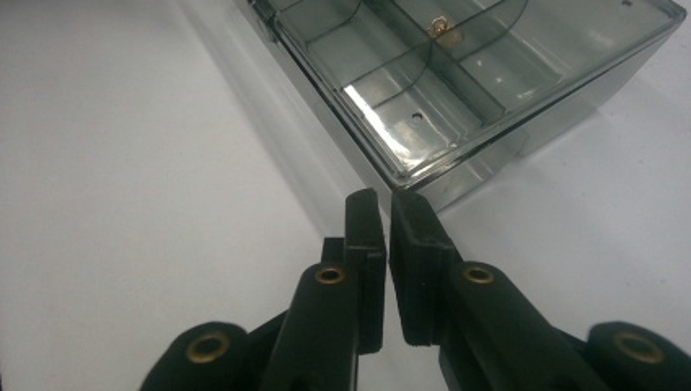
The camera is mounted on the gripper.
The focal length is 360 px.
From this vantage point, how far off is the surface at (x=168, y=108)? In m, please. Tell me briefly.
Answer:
Maybe 0.187 meters.
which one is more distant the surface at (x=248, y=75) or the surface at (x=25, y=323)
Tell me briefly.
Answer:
The more distant is the surface at (x=248, y=75).
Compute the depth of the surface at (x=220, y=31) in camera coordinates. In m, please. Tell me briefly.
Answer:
I'd estimate 0.208 meters.
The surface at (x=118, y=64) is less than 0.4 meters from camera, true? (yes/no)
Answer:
yes
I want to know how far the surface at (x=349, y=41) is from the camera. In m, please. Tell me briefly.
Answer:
The depth is 0.193 meters.
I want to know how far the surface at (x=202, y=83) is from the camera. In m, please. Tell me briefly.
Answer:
It's 0.192 meters away.
